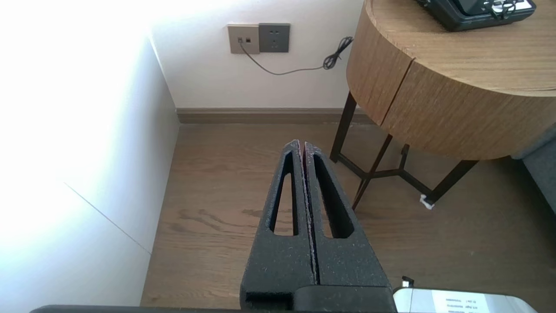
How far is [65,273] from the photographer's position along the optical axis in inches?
19.01

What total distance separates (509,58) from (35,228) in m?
0.768

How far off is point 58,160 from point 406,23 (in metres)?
0.630

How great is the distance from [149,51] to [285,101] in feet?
1.545

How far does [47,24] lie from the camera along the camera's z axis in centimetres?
43.8

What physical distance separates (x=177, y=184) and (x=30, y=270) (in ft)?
1.797

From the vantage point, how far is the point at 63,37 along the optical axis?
470 mm

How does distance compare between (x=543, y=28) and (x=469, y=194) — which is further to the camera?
(x=469, y=194)

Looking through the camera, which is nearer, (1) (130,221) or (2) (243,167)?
(1) (130,221)

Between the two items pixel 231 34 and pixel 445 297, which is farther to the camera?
pixel 231 34

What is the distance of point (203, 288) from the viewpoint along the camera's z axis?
2.545 ft

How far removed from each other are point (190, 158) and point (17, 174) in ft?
2.057

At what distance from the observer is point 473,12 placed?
44.0 cm

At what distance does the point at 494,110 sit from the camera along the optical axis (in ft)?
1.318

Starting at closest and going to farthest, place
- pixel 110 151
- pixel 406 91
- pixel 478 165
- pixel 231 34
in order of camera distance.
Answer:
pixel 406 91 → pixel 110 151 → pixel 231 34 → pixel 478 165

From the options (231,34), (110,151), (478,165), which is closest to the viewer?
(110,151)

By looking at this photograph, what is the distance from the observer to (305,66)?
90.7 cm

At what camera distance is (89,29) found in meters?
0.540

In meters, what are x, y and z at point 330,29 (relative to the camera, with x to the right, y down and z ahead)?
(0.158, -0.370, 0.801)

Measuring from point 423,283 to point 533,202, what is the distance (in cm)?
48.7

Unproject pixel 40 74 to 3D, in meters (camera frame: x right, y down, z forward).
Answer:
(-0.355, -0.129, 0.426)

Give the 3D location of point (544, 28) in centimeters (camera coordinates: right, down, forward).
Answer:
(47.4, -22.9, 48.6)

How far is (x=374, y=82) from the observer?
51.2cm
